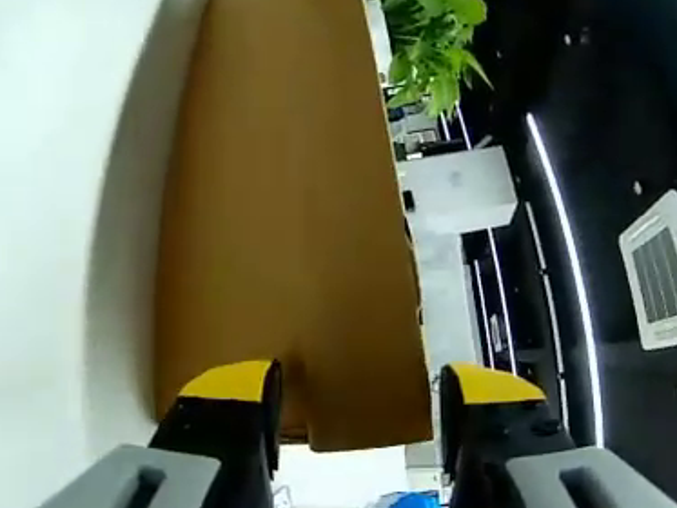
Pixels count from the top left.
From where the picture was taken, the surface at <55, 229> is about 10.2 centimetres away.
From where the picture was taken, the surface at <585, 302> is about 323.2 centimetres away.
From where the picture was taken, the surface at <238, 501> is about 6.2 centimetres away.
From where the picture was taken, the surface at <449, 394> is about 9.9 centimetres away.
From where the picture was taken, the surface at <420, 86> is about 71.2 centimetres away.
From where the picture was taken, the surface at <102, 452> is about 10.4 centimetres away.
